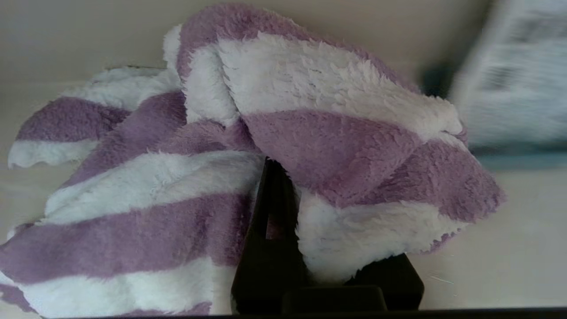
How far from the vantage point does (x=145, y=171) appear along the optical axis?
124 millimetres

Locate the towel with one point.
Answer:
(309, 133)
